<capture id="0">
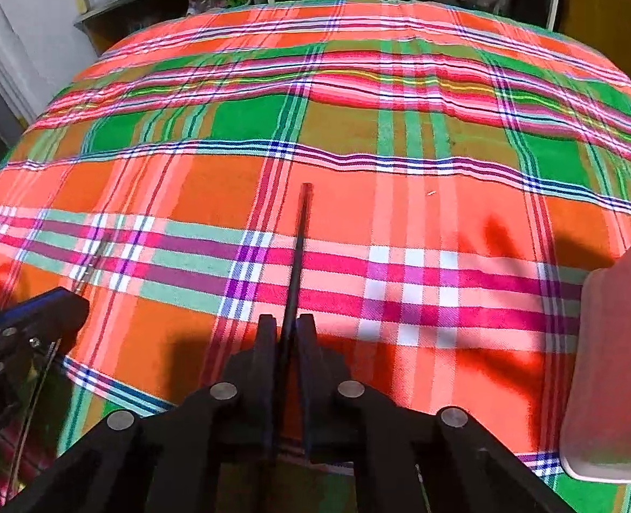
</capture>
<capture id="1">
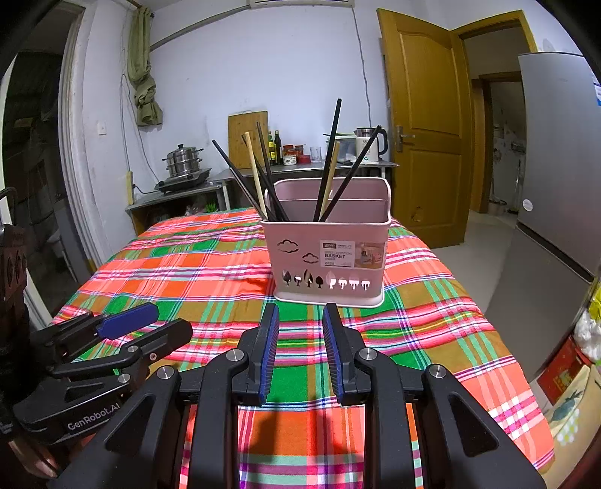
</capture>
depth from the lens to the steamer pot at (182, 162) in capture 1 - 1322 millimetres.
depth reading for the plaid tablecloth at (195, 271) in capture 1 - 382 millimetres.
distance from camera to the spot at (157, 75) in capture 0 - 241 millimetres.
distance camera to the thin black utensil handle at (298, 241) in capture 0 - 146 millimetres.
